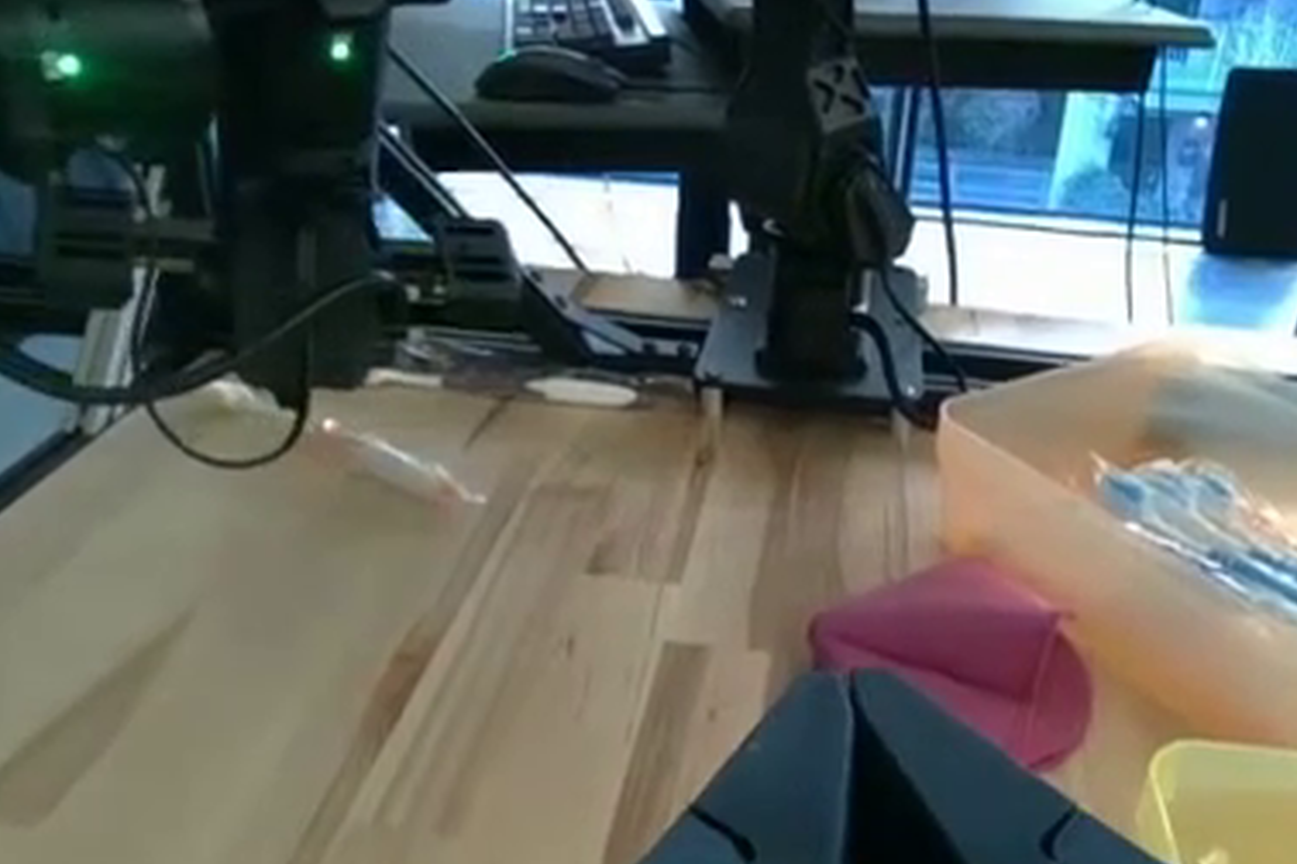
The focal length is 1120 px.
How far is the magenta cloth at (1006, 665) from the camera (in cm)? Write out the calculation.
True span: about 10.0 cm
Edges: (860, 595), (1093, 706)
Span in pixels = sqrt((1093 - 860)^2 + (706 - 595)^2) = 258 px
Distance = focal length * true span / span in pixels = 1120 * 10.0 / 258 = 43.4 cm
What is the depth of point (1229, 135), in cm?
341.4
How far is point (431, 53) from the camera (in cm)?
108.4
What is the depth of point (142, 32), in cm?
33.8
